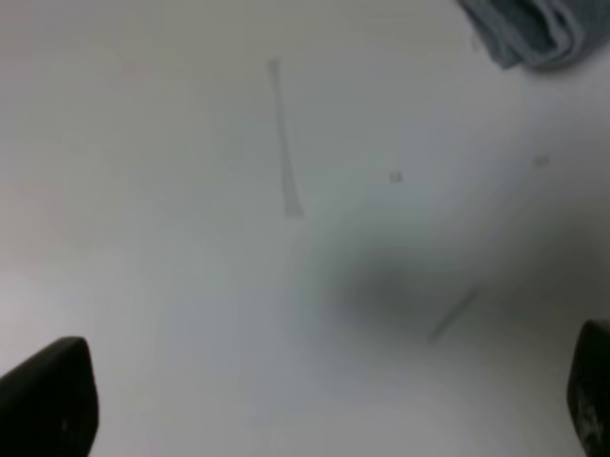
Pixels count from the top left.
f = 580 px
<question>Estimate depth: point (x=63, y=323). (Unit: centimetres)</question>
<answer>30 cm</answer>
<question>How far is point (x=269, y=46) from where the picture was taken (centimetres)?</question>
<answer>32 cm</answer>
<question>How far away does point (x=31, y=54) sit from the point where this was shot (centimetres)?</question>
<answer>31 cm</answer>
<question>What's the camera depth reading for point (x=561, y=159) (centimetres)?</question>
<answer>33 cm</answer>
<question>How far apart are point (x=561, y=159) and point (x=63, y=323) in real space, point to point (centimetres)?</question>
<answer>29 cm</answer>
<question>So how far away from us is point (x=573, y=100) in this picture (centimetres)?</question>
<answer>34 cm</answer>
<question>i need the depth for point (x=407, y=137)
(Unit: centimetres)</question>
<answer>32 cm</answer>
